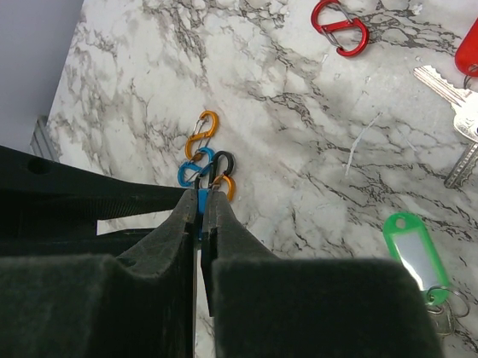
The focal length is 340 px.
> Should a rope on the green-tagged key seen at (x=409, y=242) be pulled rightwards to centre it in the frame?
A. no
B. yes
A
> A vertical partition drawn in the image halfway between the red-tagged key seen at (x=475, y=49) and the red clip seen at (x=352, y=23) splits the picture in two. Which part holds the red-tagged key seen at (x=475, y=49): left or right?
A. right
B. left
A
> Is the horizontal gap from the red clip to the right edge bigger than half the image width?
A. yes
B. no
B
